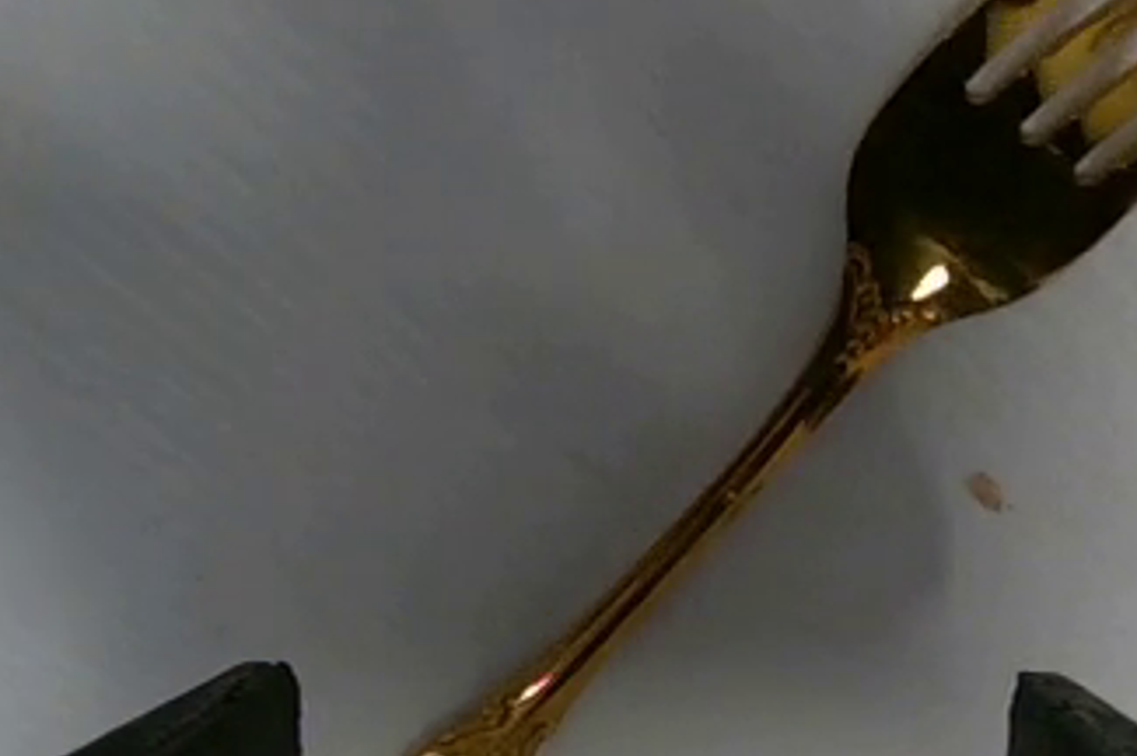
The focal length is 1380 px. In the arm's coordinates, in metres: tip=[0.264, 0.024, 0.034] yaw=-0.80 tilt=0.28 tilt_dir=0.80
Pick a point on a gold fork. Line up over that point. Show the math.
Gold fork: at (757, 446)
Where the gripper would land: (653, 577)
Gap right in the image ≈ 0.012 m
Gap up in the image ≈ 0.019 m
Image right, in the arm's axes = (cos(yaw), sin(yaw)) = (cos(-0.80), sin(-0.80)) = (0.697, -0.717)
Image up, in the arm's axes = (-sin(yaw), cos(yaw)) = (0.717, 0.697)
Move = gap right * image right + gap up * image up = 0.012 * (0.697, -0.717) + 0.019 * (0.717, 0.697) = (0.022, 0.005) m
Goal = tip + move = (0.264, 0.024) + (0.022, 0.005) = (0.286, 0.029) m
Length of the move = sqrt(0.022^2 + 0.005^2) = 0.023 m
Lined up already (within 0.02 m)? 0.023 >= 0.02, so no
